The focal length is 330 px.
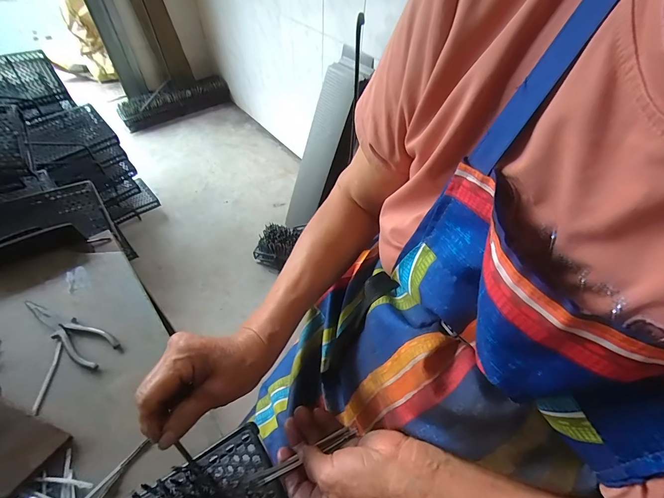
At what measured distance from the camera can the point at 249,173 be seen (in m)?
1.541

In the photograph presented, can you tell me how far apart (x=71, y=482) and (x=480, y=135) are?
0.553 m

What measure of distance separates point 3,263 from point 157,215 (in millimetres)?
802

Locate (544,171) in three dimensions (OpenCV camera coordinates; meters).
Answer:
(0.112, -0.041, 0.173)

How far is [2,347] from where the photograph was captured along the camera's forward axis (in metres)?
0.476

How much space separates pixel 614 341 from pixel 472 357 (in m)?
0.132

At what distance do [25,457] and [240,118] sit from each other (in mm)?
1751

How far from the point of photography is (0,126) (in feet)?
2.234

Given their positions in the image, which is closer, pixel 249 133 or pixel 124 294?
pixel 124 294

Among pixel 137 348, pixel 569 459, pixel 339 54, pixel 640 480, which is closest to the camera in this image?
pixel 640 480

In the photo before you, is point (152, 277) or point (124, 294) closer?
point (124, 294)

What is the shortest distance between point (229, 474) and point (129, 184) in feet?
3.995

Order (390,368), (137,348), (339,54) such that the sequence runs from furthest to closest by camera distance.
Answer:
(339,54) → (137,348) → (390,368)

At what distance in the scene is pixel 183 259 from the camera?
3.990ft

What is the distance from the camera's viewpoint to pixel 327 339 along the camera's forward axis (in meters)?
0.422

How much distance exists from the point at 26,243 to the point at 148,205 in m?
0.827

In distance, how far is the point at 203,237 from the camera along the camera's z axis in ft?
4.278

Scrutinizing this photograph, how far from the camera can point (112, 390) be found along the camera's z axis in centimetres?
44.7

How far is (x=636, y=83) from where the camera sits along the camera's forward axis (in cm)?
13.6

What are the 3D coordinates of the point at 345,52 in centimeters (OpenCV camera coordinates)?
(4.4, -62.7, 104.5)

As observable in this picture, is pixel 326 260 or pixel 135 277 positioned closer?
pixel 326 260

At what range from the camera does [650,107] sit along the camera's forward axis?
0.132m

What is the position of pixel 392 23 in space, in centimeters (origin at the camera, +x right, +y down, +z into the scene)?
(17.1, -63.7, 92.6)
